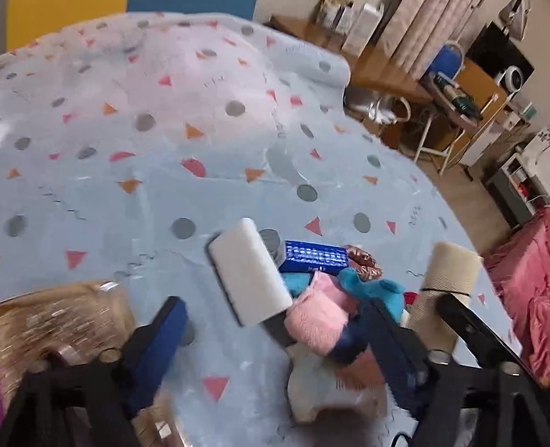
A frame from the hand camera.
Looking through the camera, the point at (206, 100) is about 0.392 m away.
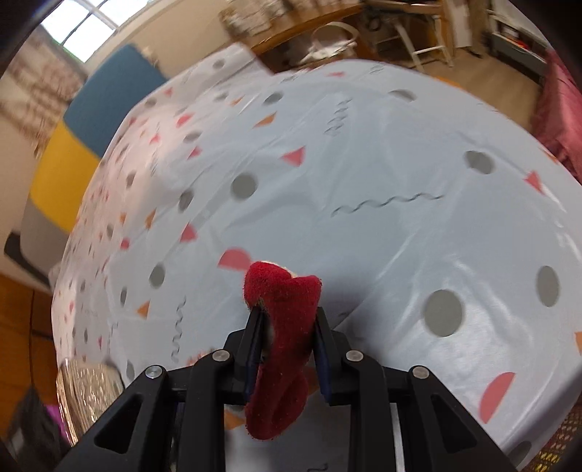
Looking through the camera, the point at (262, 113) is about 0.273 m away.
